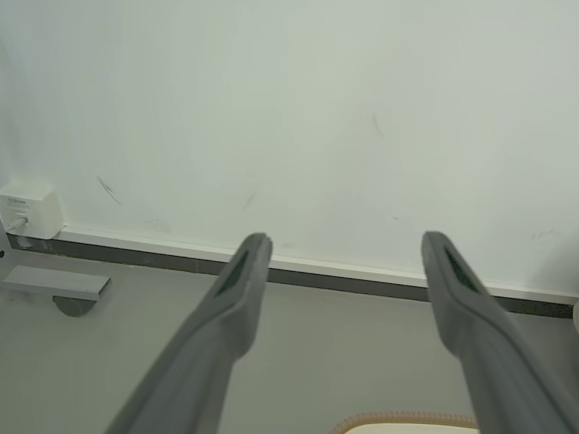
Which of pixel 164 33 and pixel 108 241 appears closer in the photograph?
pixel 164 33

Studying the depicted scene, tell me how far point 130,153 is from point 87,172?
0.327 ft

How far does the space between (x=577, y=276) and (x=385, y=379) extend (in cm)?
47.4

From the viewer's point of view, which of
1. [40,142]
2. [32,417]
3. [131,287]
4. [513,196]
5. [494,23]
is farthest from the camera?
[131,287]

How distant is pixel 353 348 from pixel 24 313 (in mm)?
592

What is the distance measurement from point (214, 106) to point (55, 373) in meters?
0.49

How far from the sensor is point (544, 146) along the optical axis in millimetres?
576

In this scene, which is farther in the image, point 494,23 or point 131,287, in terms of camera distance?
point 131,287

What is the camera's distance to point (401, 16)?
51.2cm

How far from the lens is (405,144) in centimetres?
61.1

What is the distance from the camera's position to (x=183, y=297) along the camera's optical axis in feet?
2.50

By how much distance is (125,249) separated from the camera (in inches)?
31.48

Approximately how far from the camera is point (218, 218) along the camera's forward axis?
742mm

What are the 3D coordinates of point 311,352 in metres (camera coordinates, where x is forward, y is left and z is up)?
(0.674, -0.040, -0.245)

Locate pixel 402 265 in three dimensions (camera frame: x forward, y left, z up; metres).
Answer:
(0.751, -0.235, -0.100)

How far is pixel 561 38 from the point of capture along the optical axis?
490 mm

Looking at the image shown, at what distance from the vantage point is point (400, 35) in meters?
0.52

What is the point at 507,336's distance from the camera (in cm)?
6.6

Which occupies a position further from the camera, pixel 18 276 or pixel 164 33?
pixel 18 276

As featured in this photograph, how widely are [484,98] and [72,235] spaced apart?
80.8 centimetres

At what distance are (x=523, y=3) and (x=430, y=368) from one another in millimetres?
612

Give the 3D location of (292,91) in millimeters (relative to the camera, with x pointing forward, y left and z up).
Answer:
(591, -6, 200)

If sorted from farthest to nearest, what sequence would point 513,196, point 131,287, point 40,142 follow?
point 131,287, point 40,142, point 513,196
